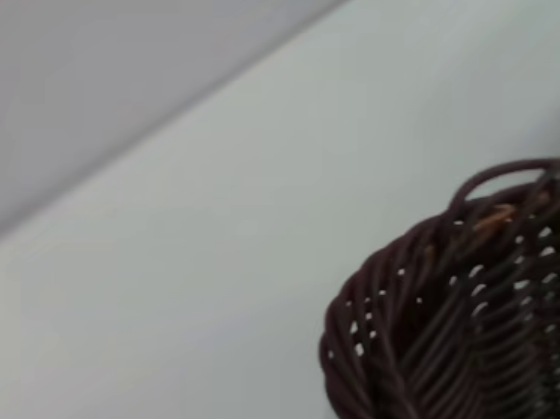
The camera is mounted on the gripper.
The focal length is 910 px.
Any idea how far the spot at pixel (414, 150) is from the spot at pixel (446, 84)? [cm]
5.1 cm
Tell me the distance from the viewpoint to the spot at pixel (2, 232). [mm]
472 mm
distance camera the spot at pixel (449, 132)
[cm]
44.8 cm
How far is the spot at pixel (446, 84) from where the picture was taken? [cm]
47.3 cm
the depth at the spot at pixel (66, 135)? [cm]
47.9 cm
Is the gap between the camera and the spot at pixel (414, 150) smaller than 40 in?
yes
